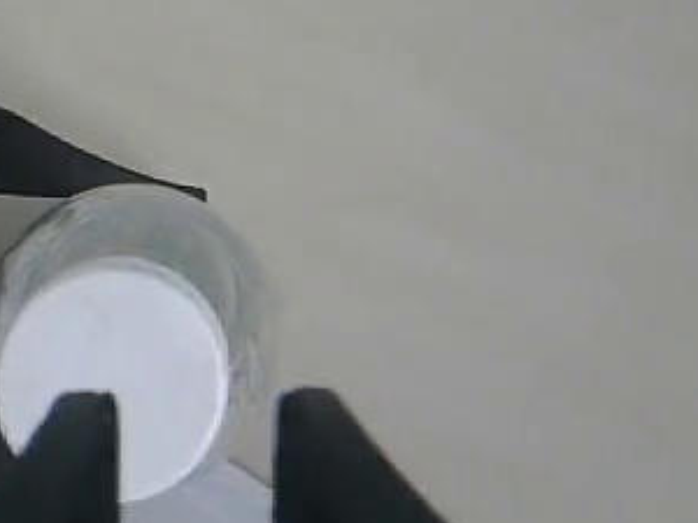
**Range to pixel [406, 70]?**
Seen from the camera, pixel [406, 70] lies at a depth of 443 mm.

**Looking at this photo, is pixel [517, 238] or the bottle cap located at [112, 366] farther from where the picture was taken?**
Of pixel [517, 238] and the bottle cap located at [112, 366], the one farther from the camera is pixel [517, 238].

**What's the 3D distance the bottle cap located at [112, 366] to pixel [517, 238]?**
Going straight from the bottle cap located at [112, 366] to pixel [517, 238] covers 274 mm.

